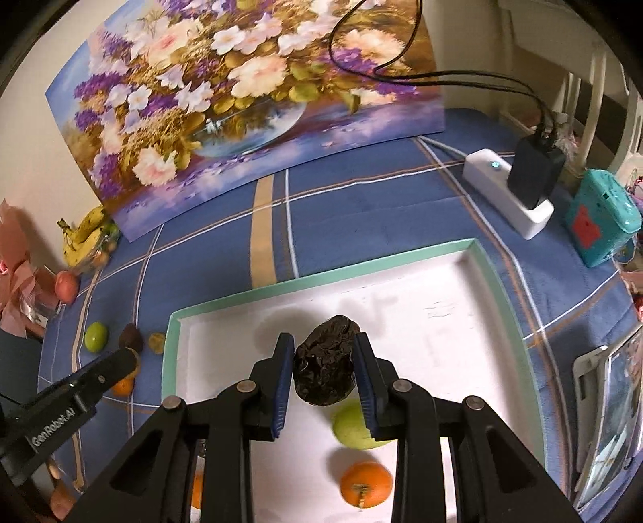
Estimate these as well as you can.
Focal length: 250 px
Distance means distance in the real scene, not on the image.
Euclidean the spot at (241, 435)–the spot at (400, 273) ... 17.5 centimeters
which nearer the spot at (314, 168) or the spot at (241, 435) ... the spot at (241, 435)
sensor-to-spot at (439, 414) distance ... 6.4 centimeters
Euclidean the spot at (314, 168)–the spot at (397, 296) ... 21.1 centimeters
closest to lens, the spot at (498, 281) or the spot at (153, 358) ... the spot at (498, 281)
